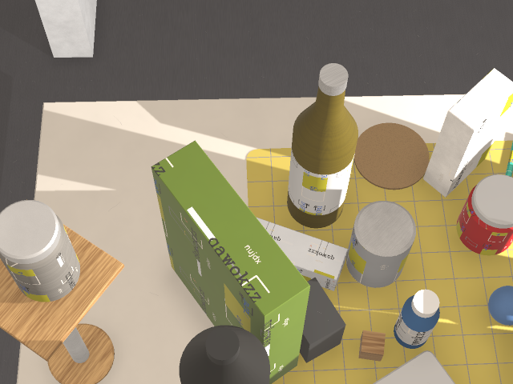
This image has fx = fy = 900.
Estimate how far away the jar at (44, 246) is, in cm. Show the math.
Real span ≈ 5.9 cm
Edge pixels: (5, 264), (68, 236)
Apparent span = √((68 - 5)² + (264 - 236)²) = 69 px
Distance = focal length · real span / apparent span = 900 · 5.9 / 69 = 77.0 cm
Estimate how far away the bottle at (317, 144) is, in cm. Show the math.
Real span ≈ 7.4 cm
Edge pixels: (291, 142), (355, 148)
Apparent span = √((355 - 291)² + (148 - 142)²) = 64 px
Distance = focal length · real span / apparent span = 900 · 7.4 / 64 = 104.1 cm
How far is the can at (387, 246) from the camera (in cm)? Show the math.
Real span ≈ 7.1 cm
Edge pixels: (351, 234), (408, 253)
Apparent span = √((408 - 351)² + (253 - 234)²) = 60 px
Distance = focal length · real span / apparent span = 900 · 7.1 / 60 = 106.5 cm
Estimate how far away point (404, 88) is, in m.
2.40
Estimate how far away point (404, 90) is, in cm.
239.9
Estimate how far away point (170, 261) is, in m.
1.17
